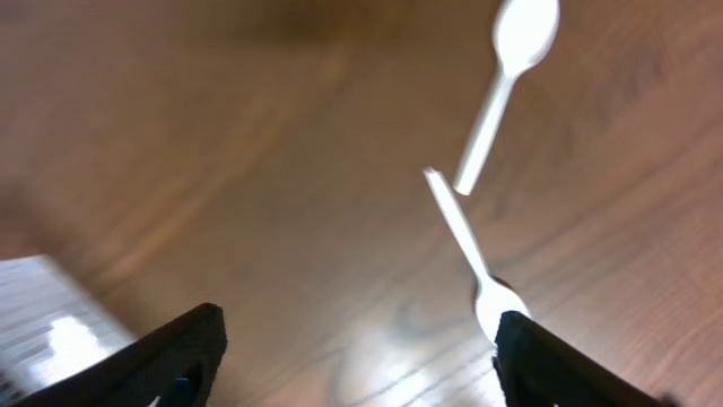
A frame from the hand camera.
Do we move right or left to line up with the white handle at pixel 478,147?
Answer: right
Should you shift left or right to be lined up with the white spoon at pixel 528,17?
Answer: right
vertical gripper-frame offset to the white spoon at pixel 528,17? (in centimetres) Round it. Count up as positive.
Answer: 8
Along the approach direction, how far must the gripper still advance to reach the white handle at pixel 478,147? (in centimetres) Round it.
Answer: 22
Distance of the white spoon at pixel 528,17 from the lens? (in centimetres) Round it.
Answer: 29
